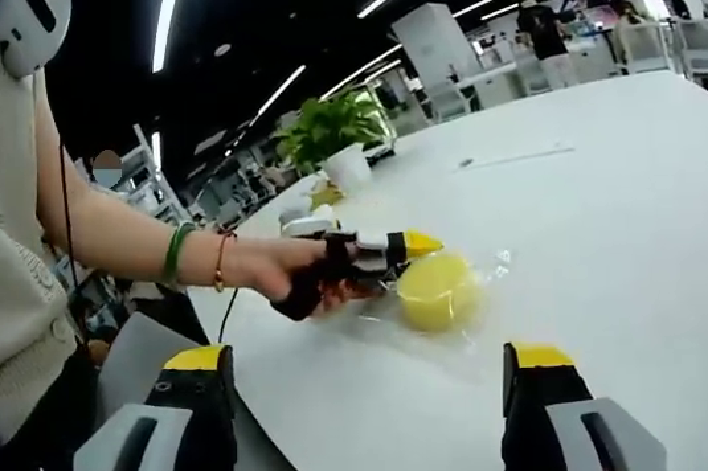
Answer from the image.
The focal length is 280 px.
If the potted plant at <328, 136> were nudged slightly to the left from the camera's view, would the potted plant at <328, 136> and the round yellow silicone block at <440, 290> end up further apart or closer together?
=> further apart
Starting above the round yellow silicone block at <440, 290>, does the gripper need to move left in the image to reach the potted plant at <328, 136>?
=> yes
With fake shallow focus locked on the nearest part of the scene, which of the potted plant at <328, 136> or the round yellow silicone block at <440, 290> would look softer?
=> the potted plant
